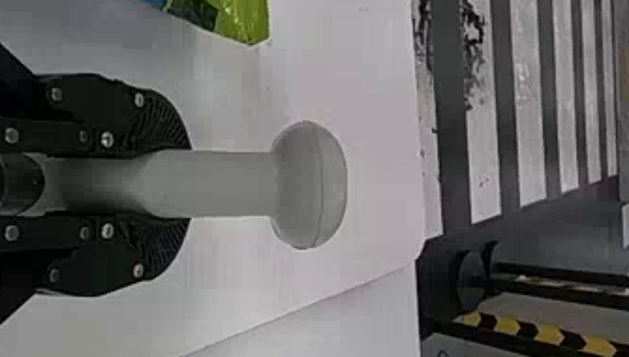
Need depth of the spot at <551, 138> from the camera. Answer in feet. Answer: Depth: 10.6 ft.
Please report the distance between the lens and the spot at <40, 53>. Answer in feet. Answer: Close to 0.7 ft.
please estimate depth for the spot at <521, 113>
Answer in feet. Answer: Its depth is about 9.1 ft.
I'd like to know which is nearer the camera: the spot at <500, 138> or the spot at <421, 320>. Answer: The spot at <421, 320>, it seems.
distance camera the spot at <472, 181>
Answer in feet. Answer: Maybe 7.3 ft.
